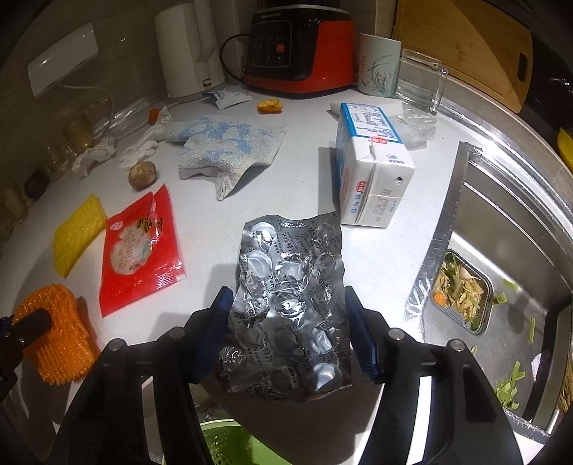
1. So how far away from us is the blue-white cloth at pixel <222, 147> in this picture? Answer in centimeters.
It's roughly 19.3 cm from the lens.
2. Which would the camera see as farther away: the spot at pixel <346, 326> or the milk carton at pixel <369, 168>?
The milk carton at pixel <369, 168> is farther.
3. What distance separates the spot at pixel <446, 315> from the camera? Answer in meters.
I'd say 0.304 m.
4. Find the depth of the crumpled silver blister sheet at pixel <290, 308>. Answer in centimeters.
Maybe 10.8 cm.
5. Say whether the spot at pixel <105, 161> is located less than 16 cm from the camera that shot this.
No
